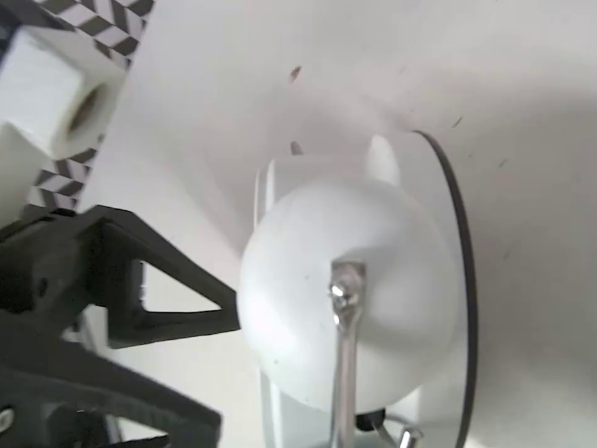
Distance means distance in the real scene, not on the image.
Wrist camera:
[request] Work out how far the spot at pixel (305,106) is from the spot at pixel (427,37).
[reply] about 85 mm
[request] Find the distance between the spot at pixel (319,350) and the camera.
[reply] about 87 mm
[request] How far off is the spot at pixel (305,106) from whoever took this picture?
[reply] about 285 mm
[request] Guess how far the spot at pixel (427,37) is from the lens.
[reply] about 233 mm
